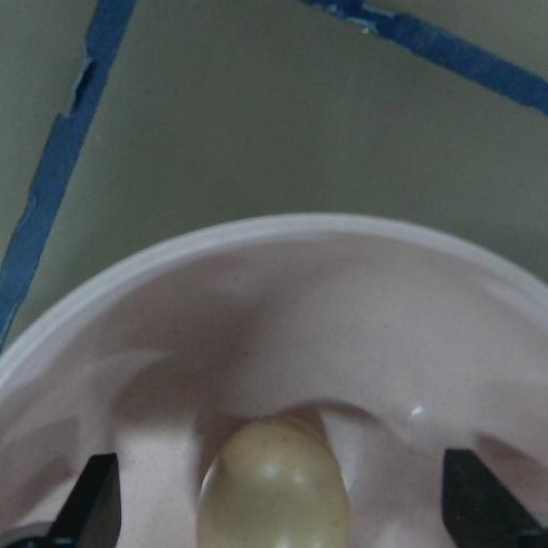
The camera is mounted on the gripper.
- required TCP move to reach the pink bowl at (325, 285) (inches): right 0.6; up 2.1; forward 0.2
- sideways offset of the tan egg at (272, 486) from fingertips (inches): left 0.1
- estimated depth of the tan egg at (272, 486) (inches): 5.5
